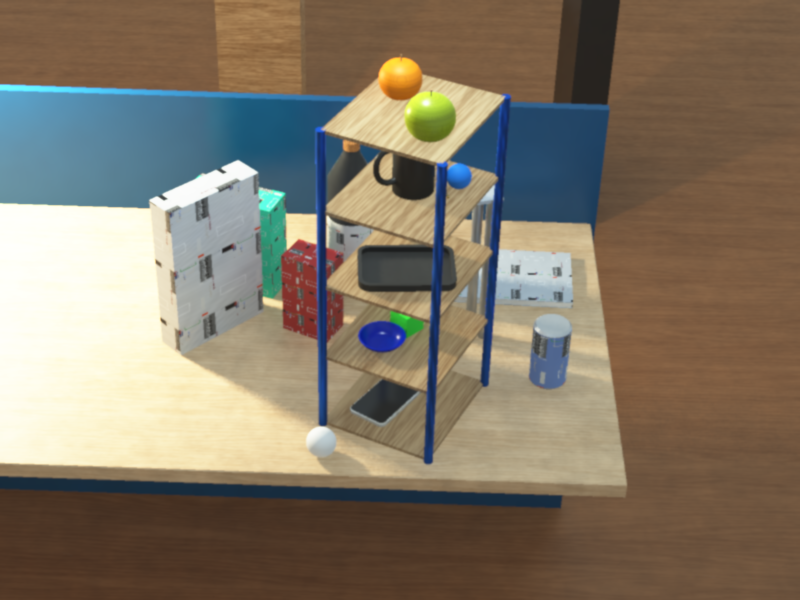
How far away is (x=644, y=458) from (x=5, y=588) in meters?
1.531

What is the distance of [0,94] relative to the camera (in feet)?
9.531

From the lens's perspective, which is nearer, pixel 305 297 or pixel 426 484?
pixel 426 484

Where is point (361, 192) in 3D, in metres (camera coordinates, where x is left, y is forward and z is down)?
(0.060, 2.328, -0.167)

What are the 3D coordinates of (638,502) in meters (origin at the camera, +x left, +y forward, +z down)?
(-0.564, 3.552, 0.479)

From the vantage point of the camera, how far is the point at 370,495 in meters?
3.520

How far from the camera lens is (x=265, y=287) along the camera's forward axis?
9.216 feet

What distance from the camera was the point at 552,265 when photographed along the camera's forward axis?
114.45 inches

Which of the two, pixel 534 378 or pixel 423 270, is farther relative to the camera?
pixel 534 378

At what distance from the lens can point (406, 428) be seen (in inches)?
99.52

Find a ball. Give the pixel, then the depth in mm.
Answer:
(321, 442), 2443 mm

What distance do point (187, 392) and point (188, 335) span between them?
12.0 cm

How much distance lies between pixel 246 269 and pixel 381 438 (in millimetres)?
423

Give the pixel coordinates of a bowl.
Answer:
[382, 336]

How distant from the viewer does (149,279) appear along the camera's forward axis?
2.861m

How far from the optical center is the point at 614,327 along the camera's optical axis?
4.095m

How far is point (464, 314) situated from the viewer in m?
2.552

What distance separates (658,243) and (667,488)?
3.426 ft

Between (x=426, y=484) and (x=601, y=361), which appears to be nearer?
(x=426, y=484)
